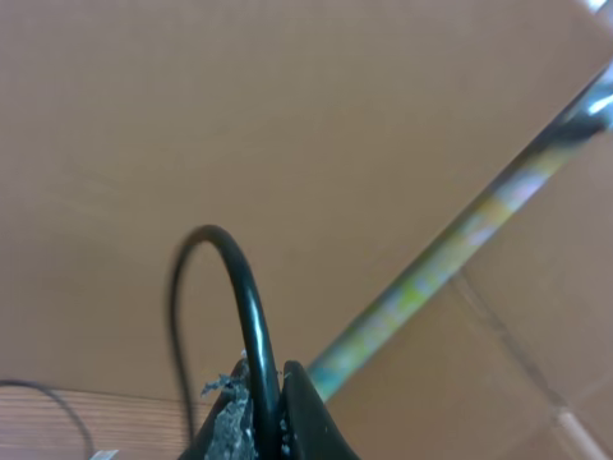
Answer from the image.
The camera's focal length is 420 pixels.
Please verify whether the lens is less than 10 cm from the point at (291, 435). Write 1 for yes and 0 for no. 1
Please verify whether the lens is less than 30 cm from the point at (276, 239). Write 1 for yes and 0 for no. 0
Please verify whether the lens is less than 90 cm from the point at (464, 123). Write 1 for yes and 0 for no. 1
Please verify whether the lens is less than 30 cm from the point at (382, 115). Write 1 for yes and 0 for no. 0
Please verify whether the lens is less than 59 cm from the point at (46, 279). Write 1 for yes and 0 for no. 1
